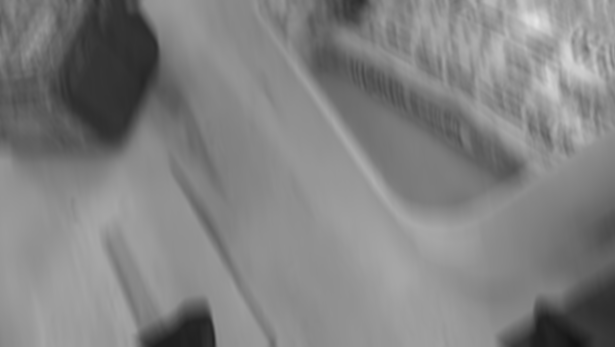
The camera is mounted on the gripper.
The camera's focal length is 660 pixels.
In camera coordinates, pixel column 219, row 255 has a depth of 26.3 centimetres.
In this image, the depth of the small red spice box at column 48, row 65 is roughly 29.5 centimetres.
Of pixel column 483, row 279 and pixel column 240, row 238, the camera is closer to pixel column 483, row 279.
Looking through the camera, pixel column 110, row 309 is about 27.0 centimetres away.
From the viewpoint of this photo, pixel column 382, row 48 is 24.1 centimetres away.
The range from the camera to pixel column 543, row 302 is 20.5 centimetres.
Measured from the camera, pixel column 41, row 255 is 30.2 centimetres away.
